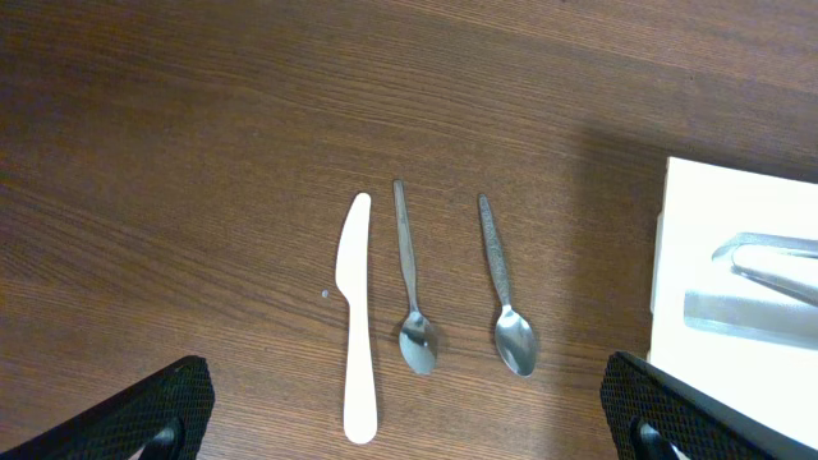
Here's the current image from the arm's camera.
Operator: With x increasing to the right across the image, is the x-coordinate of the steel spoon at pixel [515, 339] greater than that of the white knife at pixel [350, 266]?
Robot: yes
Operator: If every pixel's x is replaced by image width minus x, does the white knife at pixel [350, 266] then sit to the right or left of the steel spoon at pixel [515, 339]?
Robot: right
